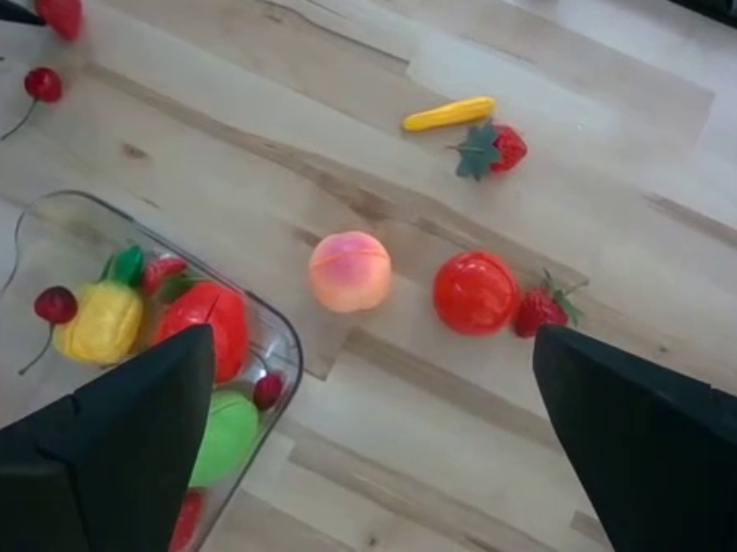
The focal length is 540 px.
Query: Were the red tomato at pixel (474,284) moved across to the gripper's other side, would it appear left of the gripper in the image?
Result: Yes.
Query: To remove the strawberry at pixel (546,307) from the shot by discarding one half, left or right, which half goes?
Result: Right.
